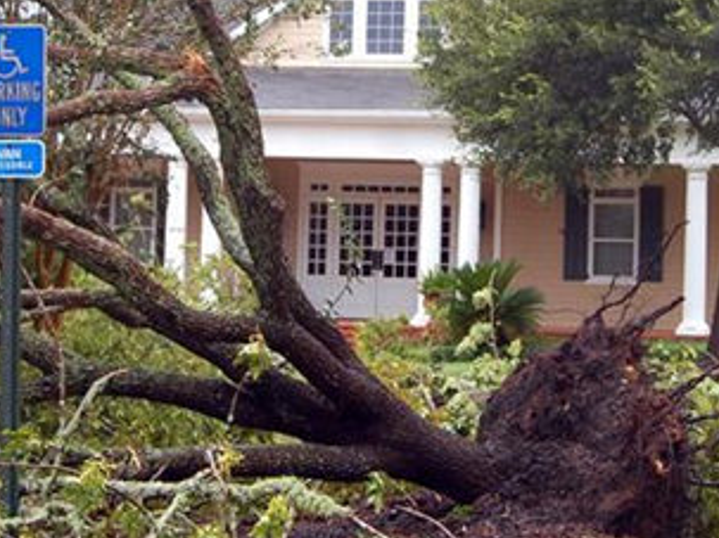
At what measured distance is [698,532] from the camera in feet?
30.7

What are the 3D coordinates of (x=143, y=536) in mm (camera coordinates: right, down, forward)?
(-864, 1079, 7954)

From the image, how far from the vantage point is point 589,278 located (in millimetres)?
29203

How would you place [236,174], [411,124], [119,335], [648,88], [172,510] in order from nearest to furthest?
1. [172,510]
2. [236,174]
3. [119,335]
4. [648,88]
5. [411,124]

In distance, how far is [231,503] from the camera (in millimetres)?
7879

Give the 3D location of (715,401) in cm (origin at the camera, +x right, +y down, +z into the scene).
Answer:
(183, 69, 984)

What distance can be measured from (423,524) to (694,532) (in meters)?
1.32

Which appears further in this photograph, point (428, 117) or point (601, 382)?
point (428, 117)

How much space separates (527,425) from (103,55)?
272cm

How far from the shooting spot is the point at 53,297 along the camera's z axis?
28.7ft

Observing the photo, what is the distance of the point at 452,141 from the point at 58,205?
1835 centimetres

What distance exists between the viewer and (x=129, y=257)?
8.84 metres

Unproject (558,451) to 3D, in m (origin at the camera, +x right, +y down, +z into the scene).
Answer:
(0.97, 0.89, 9.35)

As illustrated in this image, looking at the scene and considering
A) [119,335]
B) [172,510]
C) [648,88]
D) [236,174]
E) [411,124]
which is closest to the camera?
[172,510]

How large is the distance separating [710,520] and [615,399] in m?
0.77

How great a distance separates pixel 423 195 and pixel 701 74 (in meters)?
5.90

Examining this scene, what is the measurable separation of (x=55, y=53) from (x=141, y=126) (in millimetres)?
5959

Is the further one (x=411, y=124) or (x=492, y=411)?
(x=411, y=124)

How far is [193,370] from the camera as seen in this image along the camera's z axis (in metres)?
11.7

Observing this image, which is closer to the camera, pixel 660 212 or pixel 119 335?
pixel 119 335

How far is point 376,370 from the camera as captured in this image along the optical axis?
36.1 ft

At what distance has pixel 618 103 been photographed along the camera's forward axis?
24026 mm

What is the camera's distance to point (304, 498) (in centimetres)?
773
